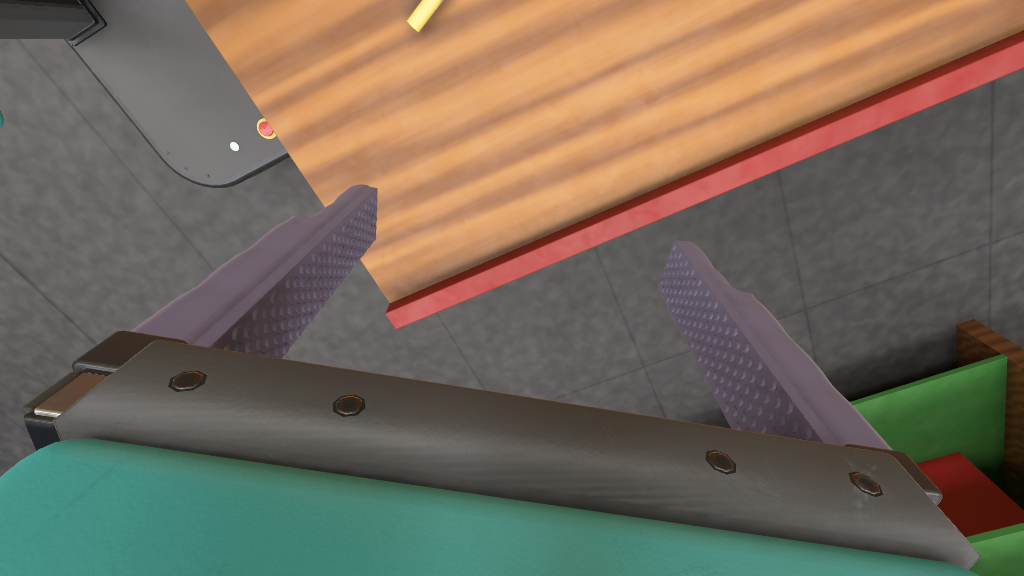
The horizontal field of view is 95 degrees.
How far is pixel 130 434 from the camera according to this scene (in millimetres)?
61

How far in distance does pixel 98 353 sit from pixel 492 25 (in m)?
0.530

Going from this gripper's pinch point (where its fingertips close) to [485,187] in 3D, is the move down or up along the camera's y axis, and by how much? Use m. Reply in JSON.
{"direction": "up", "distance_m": 0.107}

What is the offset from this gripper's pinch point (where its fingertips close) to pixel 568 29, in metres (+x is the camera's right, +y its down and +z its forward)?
(0.058, -0.265, 0.313)

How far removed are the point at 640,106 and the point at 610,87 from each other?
4.3 centimetres

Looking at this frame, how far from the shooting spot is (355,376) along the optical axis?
77 mm

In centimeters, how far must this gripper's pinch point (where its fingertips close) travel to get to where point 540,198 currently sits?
41.5

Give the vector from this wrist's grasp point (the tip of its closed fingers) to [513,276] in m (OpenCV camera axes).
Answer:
(-0.003, 0.006, 0.422)

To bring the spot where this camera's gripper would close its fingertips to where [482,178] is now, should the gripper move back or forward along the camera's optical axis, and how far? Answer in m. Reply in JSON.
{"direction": "forward", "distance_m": 0.390}

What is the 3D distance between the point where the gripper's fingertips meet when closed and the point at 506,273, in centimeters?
42.0

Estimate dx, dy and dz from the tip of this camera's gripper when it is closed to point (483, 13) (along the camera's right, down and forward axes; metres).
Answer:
(-0.036, -0.278, 0.305)

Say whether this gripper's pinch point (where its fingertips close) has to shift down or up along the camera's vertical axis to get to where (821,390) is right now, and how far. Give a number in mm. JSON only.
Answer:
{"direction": "down", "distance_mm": 47}

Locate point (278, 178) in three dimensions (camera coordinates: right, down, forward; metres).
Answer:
(-0.720, -0.338, 1.449)

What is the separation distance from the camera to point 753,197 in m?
1.487

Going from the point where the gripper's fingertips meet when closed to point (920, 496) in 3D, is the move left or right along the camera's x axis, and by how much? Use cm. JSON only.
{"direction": "right", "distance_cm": 6.0}

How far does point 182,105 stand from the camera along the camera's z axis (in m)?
1.096

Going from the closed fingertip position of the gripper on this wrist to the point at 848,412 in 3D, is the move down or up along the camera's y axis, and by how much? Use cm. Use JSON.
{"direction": "down", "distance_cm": 5.1}

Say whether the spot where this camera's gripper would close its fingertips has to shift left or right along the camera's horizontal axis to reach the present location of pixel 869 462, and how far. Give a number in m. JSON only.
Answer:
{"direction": "right", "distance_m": 0.056}

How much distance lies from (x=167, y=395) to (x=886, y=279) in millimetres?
2060

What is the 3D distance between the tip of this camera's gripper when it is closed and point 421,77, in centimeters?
41.6
